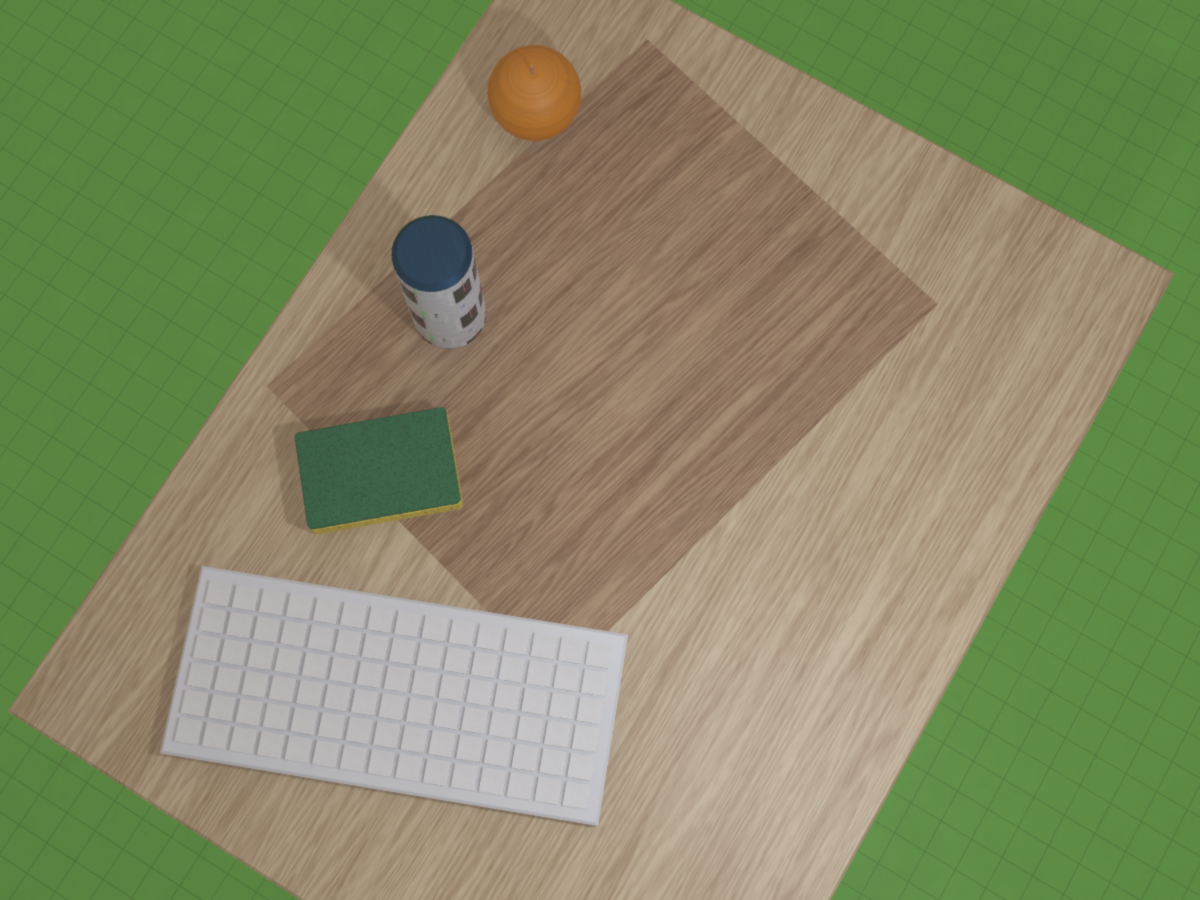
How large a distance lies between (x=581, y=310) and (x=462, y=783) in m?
0.349

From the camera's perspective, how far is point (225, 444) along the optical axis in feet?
3.761

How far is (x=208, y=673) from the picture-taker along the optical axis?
1.091 meters

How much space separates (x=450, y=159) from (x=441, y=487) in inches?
10.15

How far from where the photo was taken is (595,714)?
1.084 meters

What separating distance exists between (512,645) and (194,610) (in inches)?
8.72

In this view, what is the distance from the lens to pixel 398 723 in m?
1.086

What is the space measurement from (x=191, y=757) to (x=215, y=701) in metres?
0.040

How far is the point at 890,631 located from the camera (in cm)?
111.4

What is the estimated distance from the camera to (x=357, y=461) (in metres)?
1.117

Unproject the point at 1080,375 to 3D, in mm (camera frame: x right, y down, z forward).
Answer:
(348, -54, 1157)

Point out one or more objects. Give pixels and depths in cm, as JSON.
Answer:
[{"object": "sponge", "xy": [378, 470], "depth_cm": 111.6}, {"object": "can", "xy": [440, 280], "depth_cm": 103.3}]

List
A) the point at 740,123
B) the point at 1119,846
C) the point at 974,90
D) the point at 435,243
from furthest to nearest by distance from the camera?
the point at 974,90 > the point at 1119,846 > the point at 740,123 > the point at 435,243

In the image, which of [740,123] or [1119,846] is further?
[1119,846]

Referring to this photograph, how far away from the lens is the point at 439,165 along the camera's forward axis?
47.09 inches

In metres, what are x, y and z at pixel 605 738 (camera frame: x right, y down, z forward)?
(0.004, 0.196, 1.084)

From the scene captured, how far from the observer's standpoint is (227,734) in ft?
3.550

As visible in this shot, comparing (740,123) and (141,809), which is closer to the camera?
(740,123)
